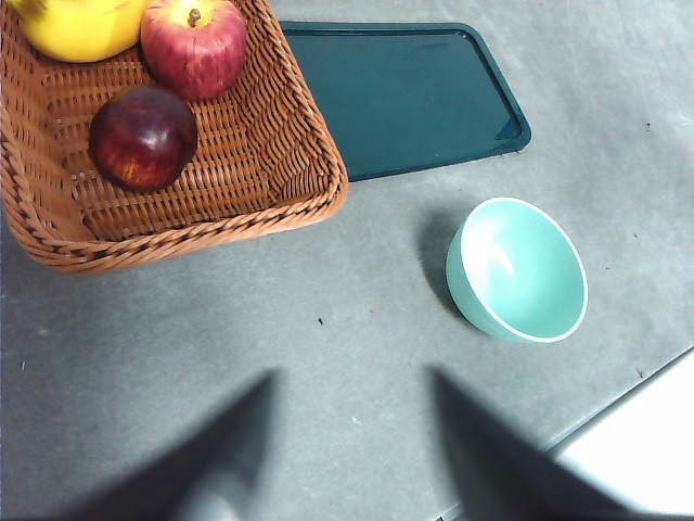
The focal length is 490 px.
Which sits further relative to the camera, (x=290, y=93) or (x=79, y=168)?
(x=290, y=93)

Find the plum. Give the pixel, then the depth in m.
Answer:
[142, 137], 0.292 m

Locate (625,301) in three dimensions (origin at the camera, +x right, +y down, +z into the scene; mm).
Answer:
(274, 41, 502)

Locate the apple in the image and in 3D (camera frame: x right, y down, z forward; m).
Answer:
(196, 46), at (-0.103, -0.140, 0.322)

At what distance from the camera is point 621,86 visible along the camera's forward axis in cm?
66.1

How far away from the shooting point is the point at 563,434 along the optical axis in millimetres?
410

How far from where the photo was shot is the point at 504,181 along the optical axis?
499 millimetres

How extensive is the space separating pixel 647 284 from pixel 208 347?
1.496 feet

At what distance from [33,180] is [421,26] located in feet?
1.370

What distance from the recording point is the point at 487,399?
393 millimetres

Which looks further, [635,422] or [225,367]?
[635,422]

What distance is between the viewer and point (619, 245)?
20.98 inches

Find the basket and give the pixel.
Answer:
[218,195]

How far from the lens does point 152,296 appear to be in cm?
32.0

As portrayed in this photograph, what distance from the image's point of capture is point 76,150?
1.076ft

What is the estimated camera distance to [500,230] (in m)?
0.447

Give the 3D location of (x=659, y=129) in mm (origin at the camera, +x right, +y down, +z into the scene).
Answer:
(405, -175, 658)

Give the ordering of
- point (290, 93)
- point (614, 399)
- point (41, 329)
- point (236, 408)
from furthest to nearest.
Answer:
point (614, 399) > point (290, 93) > point (41, 329) > point (236, 408)

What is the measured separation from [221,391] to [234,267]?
0.282 feet

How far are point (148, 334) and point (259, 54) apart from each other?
0.714ft
